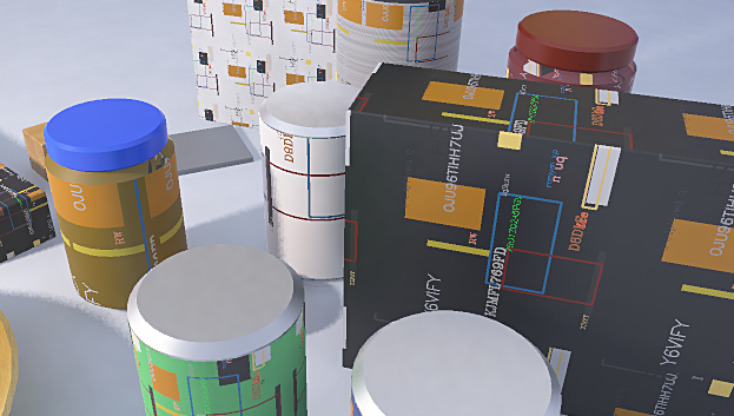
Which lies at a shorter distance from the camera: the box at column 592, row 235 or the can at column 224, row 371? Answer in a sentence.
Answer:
The box at column 592, row 235 and the can at column 224, row 371 differ in depth, and the closer of them is the can.
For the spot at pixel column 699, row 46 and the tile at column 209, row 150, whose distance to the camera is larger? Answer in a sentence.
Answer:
Between the tile at column 209, row 150 and the spot at pixel column 699, row 46, the one that lies farther from the camera is the spot at pixel column 699, row 46.
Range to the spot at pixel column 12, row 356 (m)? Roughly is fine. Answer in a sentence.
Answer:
The z-distance from the camera to the spot at pixel column 12, row 356 is 0.35 m.
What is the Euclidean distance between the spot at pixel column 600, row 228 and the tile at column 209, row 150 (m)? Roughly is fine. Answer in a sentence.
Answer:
The vector from the spot at pixel column 600, row 228 to the tile at column 209, row 150 has a length of 0.37 m.
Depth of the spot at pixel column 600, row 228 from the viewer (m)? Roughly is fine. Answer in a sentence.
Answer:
The camera sees the spot at pixel column 600, row 228 at a depth of 0.32 m.
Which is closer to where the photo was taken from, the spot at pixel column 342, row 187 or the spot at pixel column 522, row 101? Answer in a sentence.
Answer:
Measured from the camera, the closer of the spot at pixel column 342, row 187 and the spot at pixel column 522, row 101 is the spot at pixel column 522, row 101.
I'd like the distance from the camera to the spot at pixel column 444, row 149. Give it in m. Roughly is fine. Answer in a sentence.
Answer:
From the lens, the spot at pixel column 444, row 149 is about 0.32 m away.
